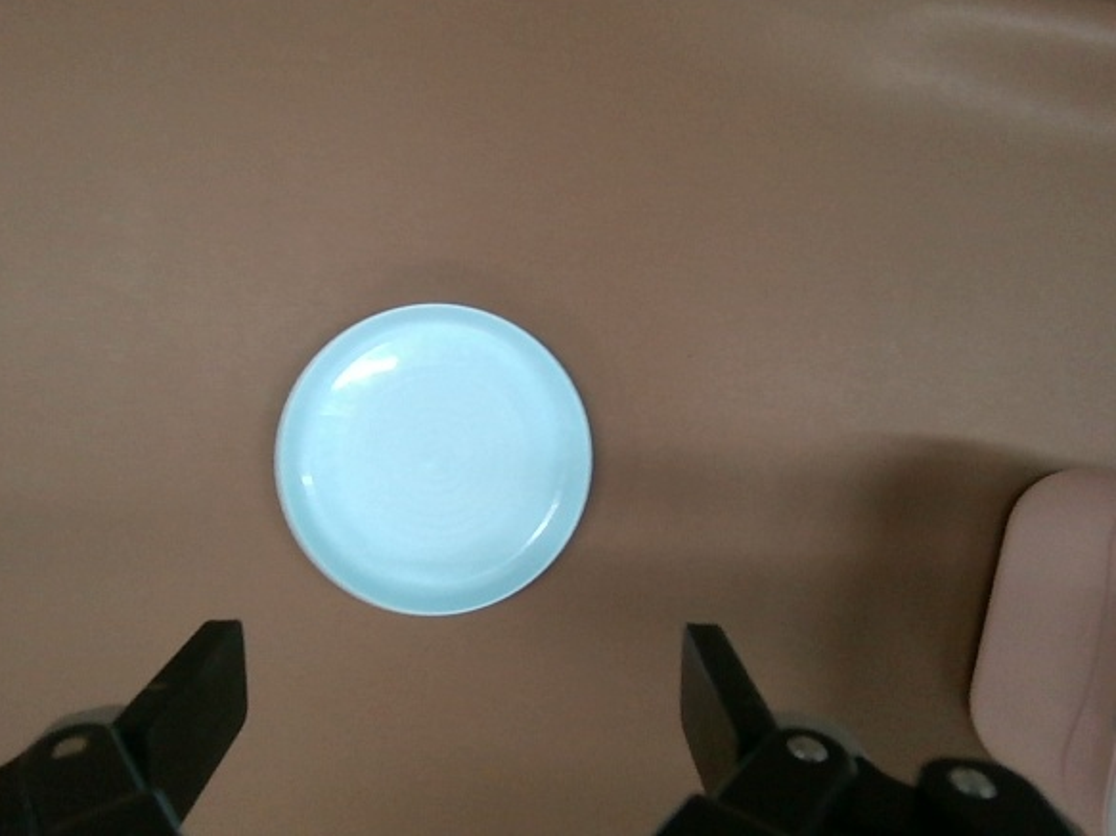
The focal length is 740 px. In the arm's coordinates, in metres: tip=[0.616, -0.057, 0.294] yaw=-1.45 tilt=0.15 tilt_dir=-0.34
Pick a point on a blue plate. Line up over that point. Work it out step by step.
Blue plate: at (433, 458)
Where the gripper would land: (462, 510)
Error right in the image ≈ -0.017 m
Error up in the image ≈ 0.032 m
Image right, in the arm's axes = (cos(yaw), sin(yaw)) = (cos(-1.45), sin(-1.45)) = (0.121, -0.993)
Image up, in the arm's axes = (-sin(yaw), cos(yaw)) = (0.993, 0.121)
Move = error right * image right + error up * image up = -0.017 * (0.121, -0.993) + 0.032 * (0.993, 0.121) = (0.030, 0.021) m
Target = tip + move = (0.616, -0.057) + (0.030, 0.021) = (0.646, -0.036) m
Distance to move = sqrt(0.030^2 + 0.021^2) = 0.037 m
Lined up before the move (within 0.02 m)? 0.037 >= 0.02, so no
